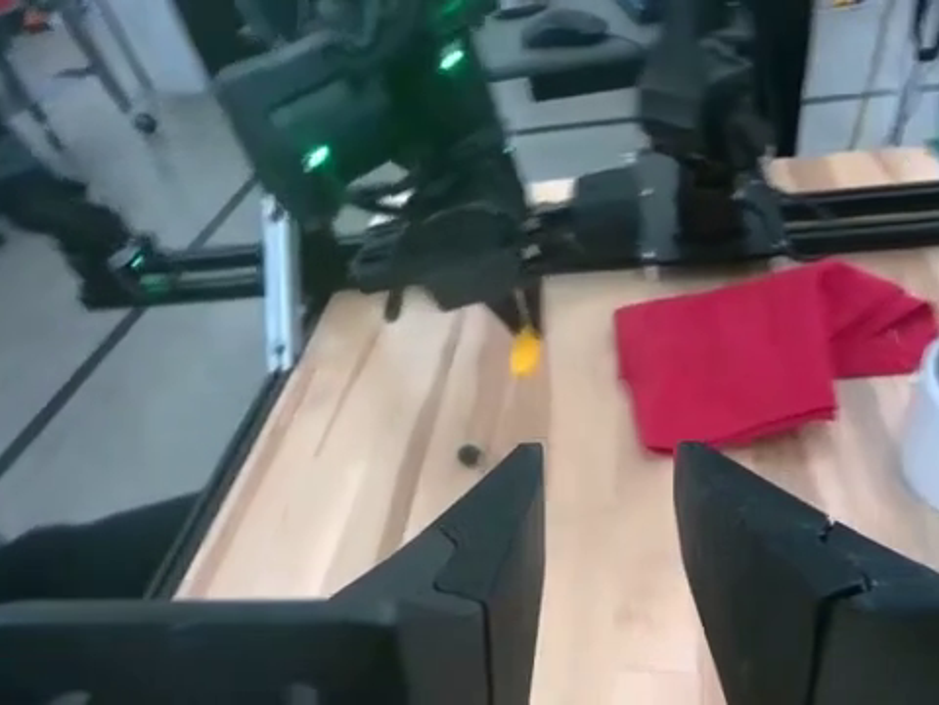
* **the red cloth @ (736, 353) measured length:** 22.9cm.
